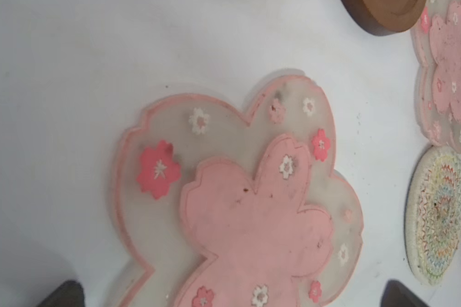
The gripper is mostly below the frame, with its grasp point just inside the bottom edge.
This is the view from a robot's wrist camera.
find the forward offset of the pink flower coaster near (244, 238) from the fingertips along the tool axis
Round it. 4 cm
